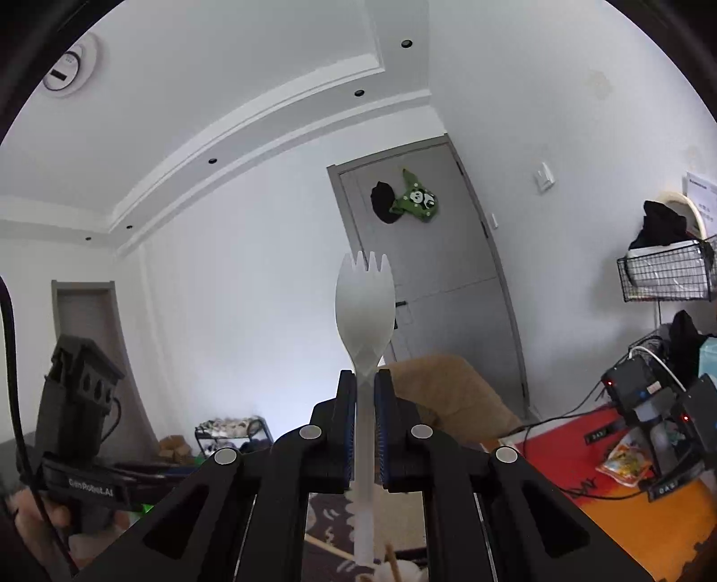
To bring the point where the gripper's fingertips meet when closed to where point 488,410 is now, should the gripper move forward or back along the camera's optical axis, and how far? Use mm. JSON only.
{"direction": "forward", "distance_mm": 413}

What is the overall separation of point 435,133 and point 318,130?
0.816 m

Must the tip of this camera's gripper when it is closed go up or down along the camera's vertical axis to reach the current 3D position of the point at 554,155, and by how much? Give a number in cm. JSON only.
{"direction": "up", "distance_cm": 53.5}

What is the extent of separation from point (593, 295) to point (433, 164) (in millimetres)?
1325

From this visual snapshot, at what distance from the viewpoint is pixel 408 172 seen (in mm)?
1609

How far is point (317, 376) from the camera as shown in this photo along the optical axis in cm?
179.7

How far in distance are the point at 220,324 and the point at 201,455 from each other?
1171 millimetres

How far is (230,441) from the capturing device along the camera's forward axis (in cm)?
178.0

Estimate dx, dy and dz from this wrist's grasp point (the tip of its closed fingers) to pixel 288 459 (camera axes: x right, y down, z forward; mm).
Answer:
(-21, 4, -65)

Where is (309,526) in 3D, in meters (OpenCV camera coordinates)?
(-0.092, 0.373, 0.357)

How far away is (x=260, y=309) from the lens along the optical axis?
1.840m

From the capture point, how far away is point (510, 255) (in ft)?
4.455

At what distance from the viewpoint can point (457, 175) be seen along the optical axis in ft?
5.184

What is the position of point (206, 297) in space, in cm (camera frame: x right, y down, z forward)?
(-122.7, -8.7, 191.8)

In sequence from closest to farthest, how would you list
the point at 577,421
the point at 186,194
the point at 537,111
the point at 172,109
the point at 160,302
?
1. the point at 577,421
2. the point at 537,111
3. the point at 172,109
4. the point at 186,194
5. the point at 160,302

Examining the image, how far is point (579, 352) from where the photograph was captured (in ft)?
2.761

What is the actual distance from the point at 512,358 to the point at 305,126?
2131 mm

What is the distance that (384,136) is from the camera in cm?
164.4

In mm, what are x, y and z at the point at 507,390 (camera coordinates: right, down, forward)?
(952, 543, 1596)

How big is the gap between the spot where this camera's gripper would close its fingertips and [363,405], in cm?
2.1

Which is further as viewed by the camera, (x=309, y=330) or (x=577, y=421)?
(x=309, y=330)

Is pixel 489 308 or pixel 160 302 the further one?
pixel 160 302

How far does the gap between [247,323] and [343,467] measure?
1.979m

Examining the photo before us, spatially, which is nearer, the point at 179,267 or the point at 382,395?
the point at 382,395

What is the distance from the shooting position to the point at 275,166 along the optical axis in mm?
1777

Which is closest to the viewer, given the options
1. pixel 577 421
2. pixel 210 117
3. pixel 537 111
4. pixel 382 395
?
pixel 382 395

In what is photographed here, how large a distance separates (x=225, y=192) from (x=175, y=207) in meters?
0.514
